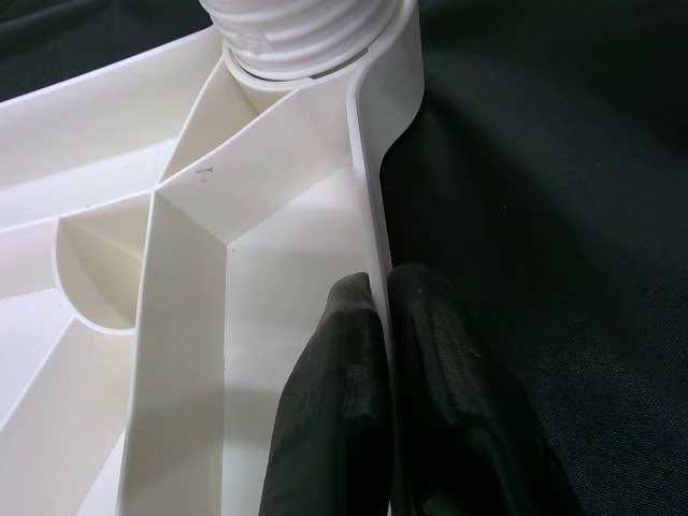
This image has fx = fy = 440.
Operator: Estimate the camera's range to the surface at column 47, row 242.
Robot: The surface at column 47, row 242 sits about 15.8 centimeters away.
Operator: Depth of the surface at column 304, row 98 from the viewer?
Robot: Looks like 12.4 centimeters.
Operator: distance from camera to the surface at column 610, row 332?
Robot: Depth: 11.0 centimeters.
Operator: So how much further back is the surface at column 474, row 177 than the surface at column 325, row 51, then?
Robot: The gap is 2.7 centimeters.
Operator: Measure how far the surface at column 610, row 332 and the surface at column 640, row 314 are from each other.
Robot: They're about 0.9 centimeters apart.
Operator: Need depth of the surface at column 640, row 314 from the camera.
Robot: Depth: 11.0 centimeters.
